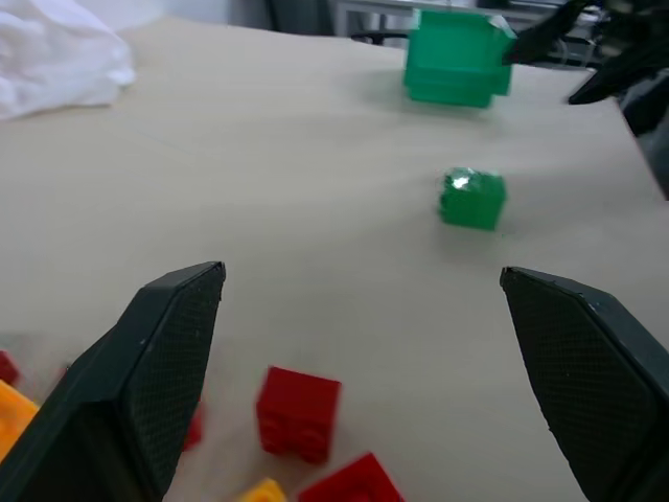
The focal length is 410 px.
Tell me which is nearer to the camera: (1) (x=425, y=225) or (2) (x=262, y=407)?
(2) (x=262, y=407)

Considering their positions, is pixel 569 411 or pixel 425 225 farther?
pixel 425 225

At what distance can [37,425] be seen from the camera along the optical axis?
0.05 metres

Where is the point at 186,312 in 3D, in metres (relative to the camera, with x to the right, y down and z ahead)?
(-0.027, 0.011, 0.076)

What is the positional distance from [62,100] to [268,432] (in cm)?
45.2

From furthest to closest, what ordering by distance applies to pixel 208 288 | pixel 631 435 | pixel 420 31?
pixel 420 31
pixel 208 288
pixel 631 435

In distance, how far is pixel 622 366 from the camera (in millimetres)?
62

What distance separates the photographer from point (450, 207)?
0.967 feet

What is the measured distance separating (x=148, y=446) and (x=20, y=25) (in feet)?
1.73

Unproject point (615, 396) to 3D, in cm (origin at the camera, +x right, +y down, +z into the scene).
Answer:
(4.4, 2.3, 6.3)

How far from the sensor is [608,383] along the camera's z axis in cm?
6.5

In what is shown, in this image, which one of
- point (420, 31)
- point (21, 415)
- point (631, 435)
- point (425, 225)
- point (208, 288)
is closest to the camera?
point (631, 435)

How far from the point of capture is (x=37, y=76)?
41.9 centimetres

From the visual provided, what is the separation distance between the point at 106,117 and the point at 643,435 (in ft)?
1.72

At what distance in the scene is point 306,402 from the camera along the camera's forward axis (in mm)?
154

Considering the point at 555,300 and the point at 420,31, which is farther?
the point at 420,31

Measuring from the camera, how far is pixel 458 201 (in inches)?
11.43

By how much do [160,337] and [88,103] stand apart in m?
0.49

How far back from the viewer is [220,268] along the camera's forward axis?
4.00 inches

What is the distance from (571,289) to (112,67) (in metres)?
0.56

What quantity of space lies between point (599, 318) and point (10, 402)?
0.18 m

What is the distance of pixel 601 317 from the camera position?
0.07 m

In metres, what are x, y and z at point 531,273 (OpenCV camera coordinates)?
(0.044, 0.005, 0.093)
